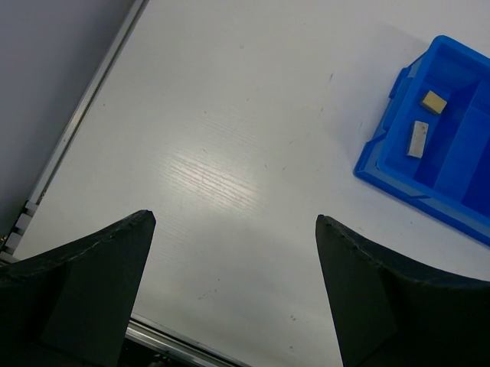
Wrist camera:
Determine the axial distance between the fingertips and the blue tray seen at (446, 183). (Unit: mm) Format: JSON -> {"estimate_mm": 207}
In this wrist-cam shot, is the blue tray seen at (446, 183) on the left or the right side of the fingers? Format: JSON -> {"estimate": "right"}
